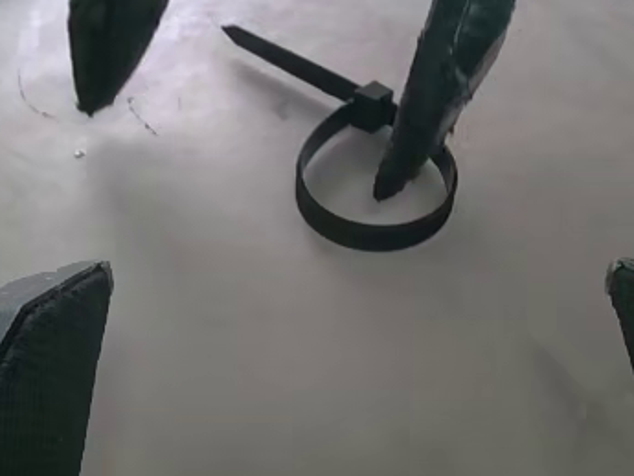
(1) depth of point (305,2) relative to point (397,221), how much more
(in cm) Round it. Digits only.
Solution: 9
(2) depth of point (623,83) relative to point (50,113), how much more
(in cm) Round it. Digits only.
Solution: 4
(3) depth of point (261,168) relative to point (215,386), how much more
(in cm) Round it. Digits only.
Solution: 5
(4) Check: point (320,109) nearer than 30 centimetres to camera?
Solution: Yes
